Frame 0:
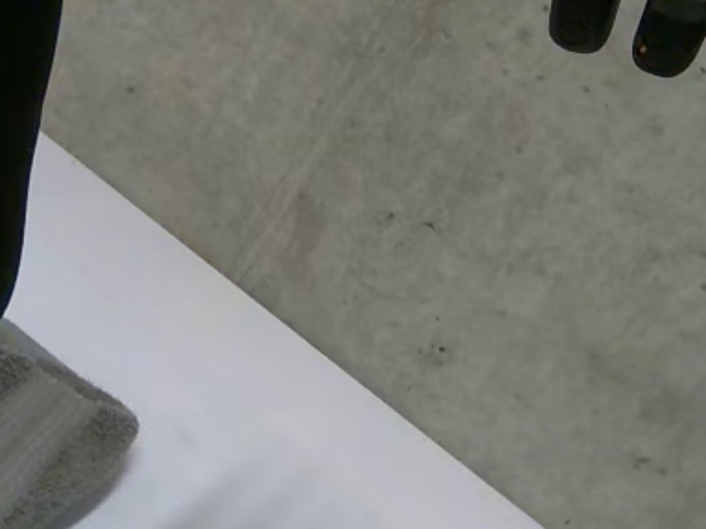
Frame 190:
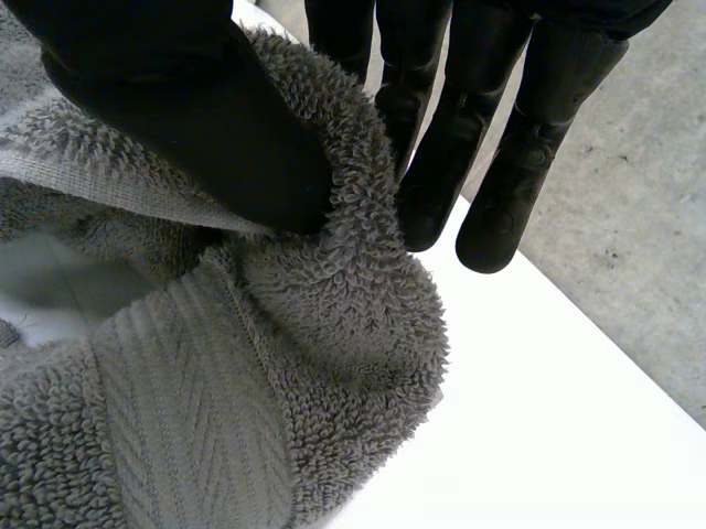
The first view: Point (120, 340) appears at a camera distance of 57.1 centimetres.
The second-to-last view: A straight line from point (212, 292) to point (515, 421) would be 31.3 centimetres long.
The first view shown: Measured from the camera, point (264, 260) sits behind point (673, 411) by 10.8 centimetres.
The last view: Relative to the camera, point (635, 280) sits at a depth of 52.3 centimetres.
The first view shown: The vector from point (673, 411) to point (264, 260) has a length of 40.7 centimetres.
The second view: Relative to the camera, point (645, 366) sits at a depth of 52.6 centimetres.
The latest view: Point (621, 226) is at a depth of 52.6 centimetres.
